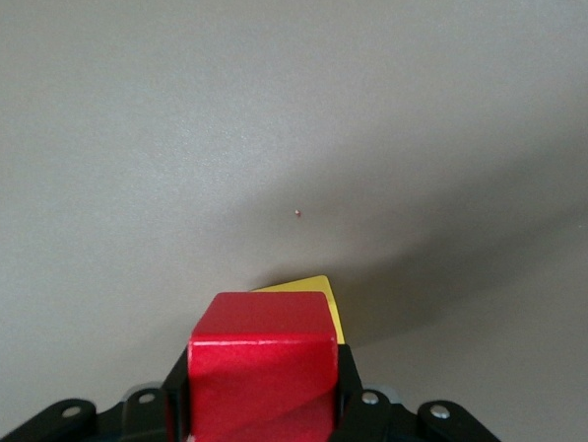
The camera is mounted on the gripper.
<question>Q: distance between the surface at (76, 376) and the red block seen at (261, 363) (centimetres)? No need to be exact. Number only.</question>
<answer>17</answer>
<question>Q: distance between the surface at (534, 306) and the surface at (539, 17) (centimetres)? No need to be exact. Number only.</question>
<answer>16</answer>
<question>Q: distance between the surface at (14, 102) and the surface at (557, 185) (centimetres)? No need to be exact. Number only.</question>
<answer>30</answer>
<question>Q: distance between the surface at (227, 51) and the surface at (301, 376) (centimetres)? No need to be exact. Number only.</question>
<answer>17</answer>
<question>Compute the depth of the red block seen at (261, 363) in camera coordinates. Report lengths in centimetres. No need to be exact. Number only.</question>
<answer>13</answer>
